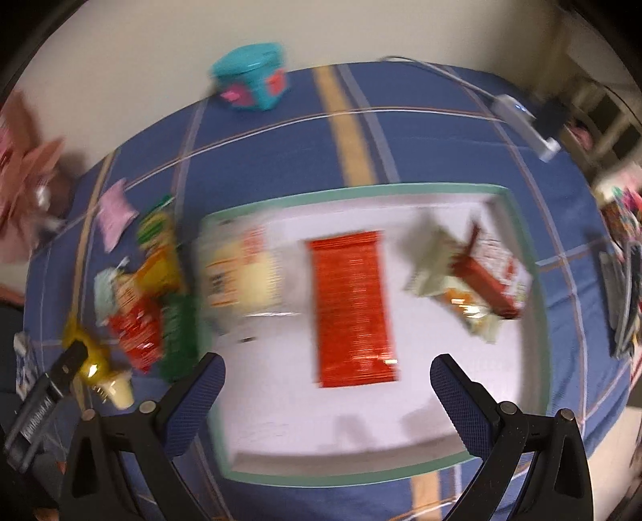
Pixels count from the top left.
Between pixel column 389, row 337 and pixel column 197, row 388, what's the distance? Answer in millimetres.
143
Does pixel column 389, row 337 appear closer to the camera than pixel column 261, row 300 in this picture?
no
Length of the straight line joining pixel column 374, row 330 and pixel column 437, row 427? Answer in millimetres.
106
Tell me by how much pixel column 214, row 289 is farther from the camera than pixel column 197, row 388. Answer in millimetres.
82
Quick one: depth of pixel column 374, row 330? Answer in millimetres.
183
